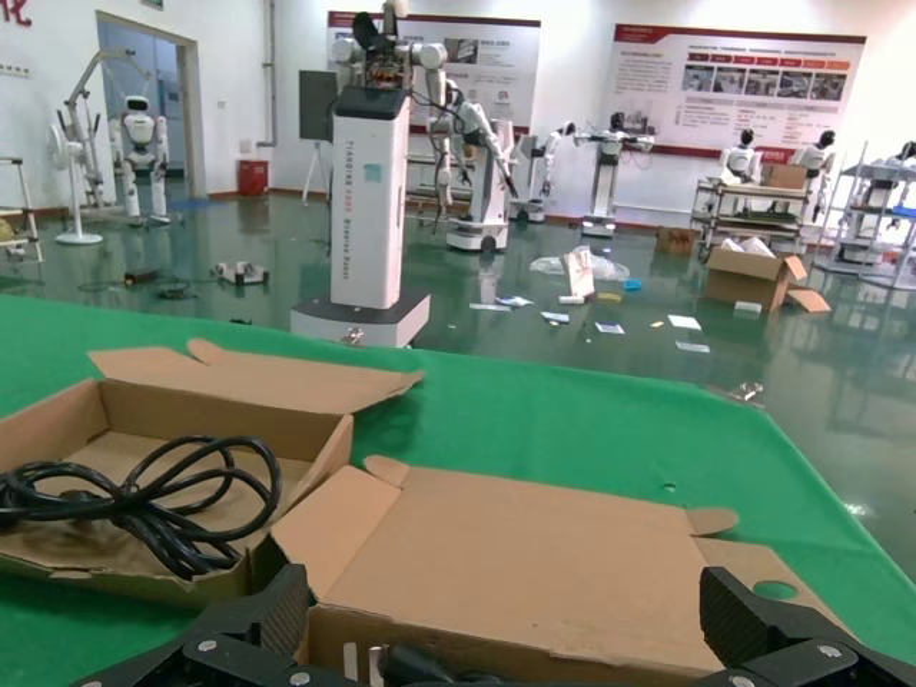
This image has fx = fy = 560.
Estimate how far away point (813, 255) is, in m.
6.00
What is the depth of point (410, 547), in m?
0.36
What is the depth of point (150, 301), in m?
3.49
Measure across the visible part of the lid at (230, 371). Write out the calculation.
True size ≈ 31.1 cm
Edge pixels: (91, 352), (397, 396)
Size in the image = √((397 − 91)² + (396 − 352)²) = 309 px
